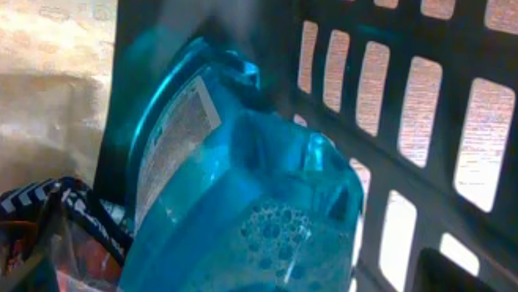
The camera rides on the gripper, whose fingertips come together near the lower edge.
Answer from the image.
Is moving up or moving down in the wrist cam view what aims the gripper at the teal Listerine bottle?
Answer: up
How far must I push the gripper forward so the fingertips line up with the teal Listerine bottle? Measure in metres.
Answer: 0.008 meters
